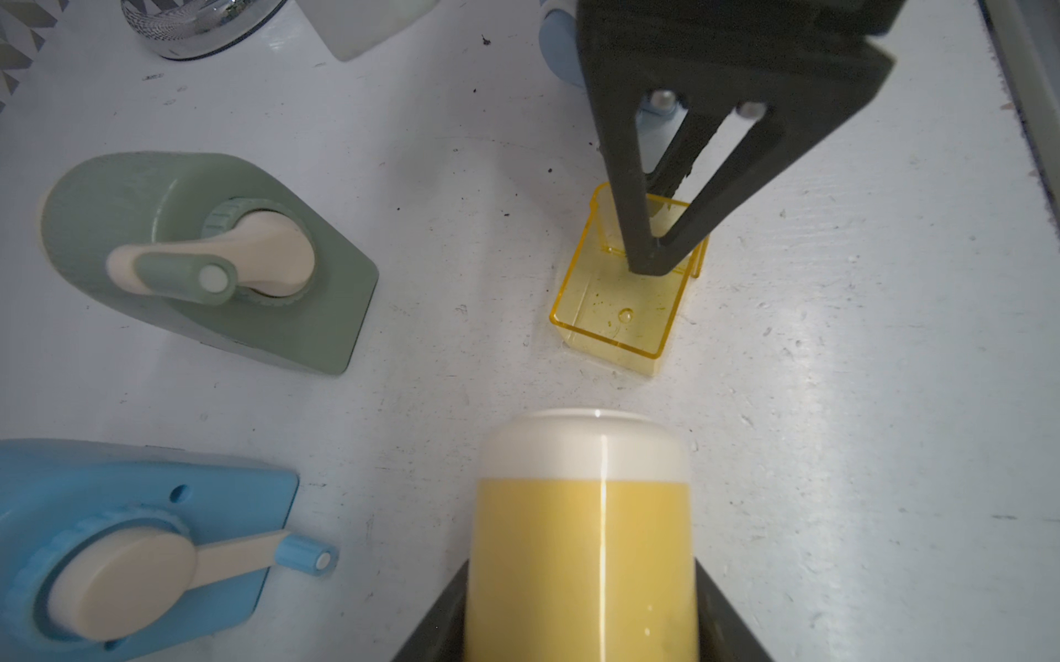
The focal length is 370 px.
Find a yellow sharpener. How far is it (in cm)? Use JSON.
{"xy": [584, 493], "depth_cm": 6.8}
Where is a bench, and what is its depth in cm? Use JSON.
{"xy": [832, 402], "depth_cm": 14.1}
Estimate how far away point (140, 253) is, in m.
0.090
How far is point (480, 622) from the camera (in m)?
0.070
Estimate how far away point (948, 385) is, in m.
0.137
